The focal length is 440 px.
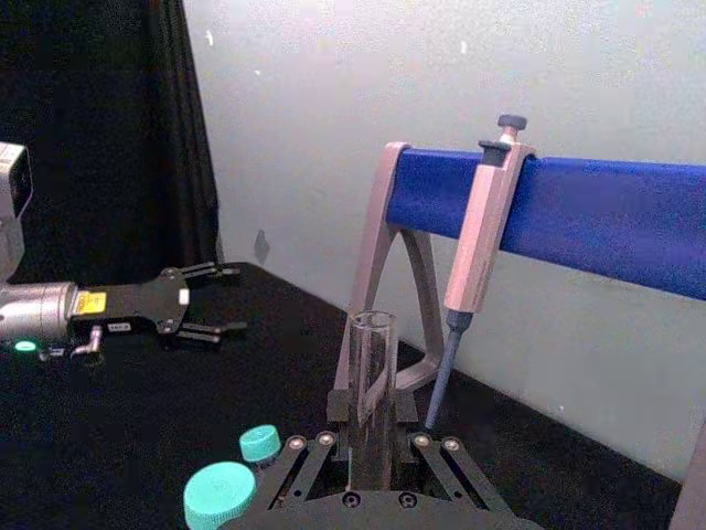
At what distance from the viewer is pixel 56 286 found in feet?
1.23

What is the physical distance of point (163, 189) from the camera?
985 mm

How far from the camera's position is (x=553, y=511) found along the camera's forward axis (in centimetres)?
33.5

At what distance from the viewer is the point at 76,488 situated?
1.199 ft

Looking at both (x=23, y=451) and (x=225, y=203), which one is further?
(x=225, y=203)

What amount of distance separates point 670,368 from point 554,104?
9.52 inches

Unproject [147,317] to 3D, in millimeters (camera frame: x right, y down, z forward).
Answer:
(-179, 46, 381)

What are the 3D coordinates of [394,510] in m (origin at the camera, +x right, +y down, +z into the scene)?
(0.010, 0.055, 0.096)

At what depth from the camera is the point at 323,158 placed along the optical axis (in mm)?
659

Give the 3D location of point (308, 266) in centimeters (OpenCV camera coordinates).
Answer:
(-7.4, 0.3, 76.5)

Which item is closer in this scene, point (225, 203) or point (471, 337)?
point (471, 337)

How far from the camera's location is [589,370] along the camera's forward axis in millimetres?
405

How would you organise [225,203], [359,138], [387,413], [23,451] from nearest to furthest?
[387,413] → [23,451] → [359,138] → [225,203]

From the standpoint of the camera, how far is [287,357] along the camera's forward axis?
1.861 feet

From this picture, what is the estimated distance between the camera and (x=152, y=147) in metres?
0.95

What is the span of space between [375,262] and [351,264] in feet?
0.86

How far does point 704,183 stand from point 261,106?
683 millimetres

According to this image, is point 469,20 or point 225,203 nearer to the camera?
point 469,20

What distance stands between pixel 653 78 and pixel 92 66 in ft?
3.07

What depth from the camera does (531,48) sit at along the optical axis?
0.38 meters

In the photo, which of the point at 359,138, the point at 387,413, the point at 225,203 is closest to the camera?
the point at 387,413

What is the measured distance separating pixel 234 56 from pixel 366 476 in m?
0.83

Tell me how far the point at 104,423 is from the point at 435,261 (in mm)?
403
